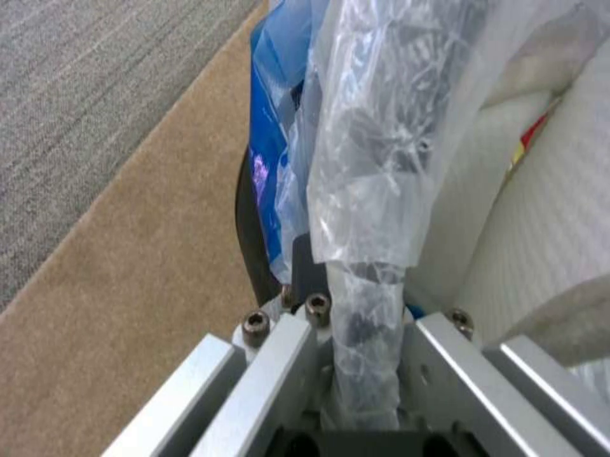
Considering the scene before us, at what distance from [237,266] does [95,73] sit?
0.376 metres

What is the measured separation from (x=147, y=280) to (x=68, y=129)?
24.4cm

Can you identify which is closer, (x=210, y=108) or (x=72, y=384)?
(x=72, y=384)

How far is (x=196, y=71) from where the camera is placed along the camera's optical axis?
0.598 metres

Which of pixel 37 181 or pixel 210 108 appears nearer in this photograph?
pixel 37 181

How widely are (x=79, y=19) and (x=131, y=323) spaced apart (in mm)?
492

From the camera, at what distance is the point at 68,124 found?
0.484 m

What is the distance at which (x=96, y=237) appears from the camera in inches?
16.38

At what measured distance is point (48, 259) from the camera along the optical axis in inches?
15.37

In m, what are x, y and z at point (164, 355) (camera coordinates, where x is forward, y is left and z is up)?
(0.379, 0.171, -0.115)

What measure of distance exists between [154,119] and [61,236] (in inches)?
7.89

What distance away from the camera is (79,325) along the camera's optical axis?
368 mm

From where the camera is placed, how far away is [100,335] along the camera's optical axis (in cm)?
36.9

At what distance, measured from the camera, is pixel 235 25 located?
0.696 metres

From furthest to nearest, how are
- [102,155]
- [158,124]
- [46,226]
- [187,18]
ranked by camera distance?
[187,18] → [158,124] → [102,155] → [46,226]

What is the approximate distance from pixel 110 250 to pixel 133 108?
8.31 inches

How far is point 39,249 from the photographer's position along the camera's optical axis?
397 mm

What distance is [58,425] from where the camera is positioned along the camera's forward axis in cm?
32.6

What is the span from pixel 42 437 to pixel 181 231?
0.746 feet

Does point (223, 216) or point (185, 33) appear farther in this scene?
point (185, 33)

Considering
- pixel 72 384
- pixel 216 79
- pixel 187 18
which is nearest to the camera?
pixel 72 384

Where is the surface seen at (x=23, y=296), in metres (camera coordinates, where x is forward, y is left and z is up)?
(0.368, 0.336, -0.058)

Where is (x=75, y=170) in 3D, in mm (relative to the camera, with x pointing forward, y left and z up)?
(454, 338, 68)
